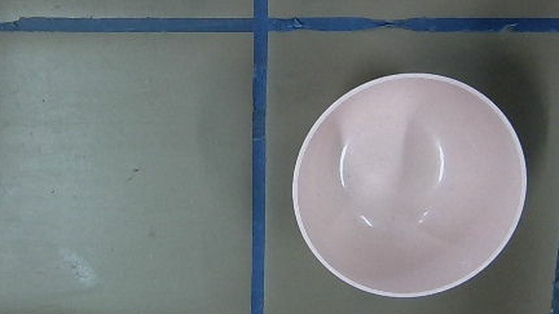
Q1. How far is the bowl at (x=409, y=176) from where the picture was taken?
A: 45.0 centimetres
B: 95.9 centimetres
A1. A

Q2. Grasp planning: width of the bowl at (x=409, y=176)?
A: 14.9 centimetres
B: 31.7 centimetres
A2. A

